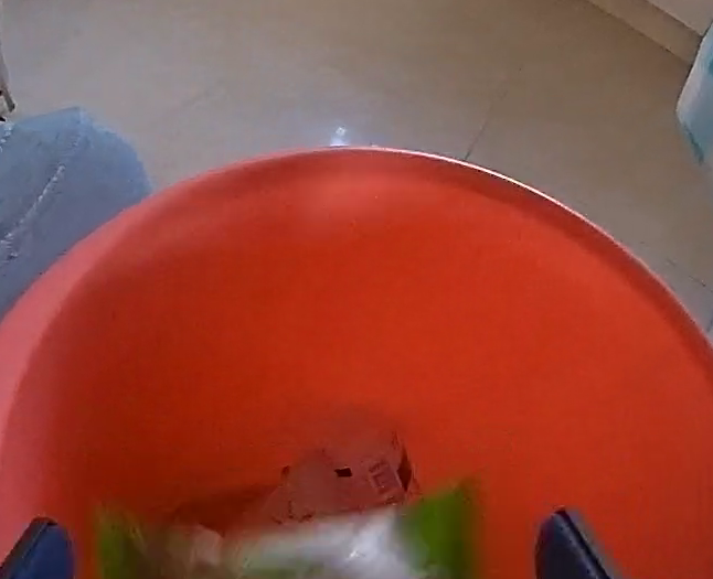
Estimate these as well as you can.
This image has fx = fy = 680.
The camera is separated from point (244, 435) by 0.264 metres.
From point (546, 182) to point (244, 435) it is 0.943 metres.
In the comparison between point (578, 102) and point (243, 435), the closer to the camera is point (243, 435).
In camera coordinates, point (546, 182) has a depth of 1.100 metres.
Point (391, 105) appears at a camera distance of 1.095 metres.
The distance separating point (578, 102) and point (157, 167) is roughly 0.863 metres.
The camera is separated from point (157, 167) by 0.869 metres.
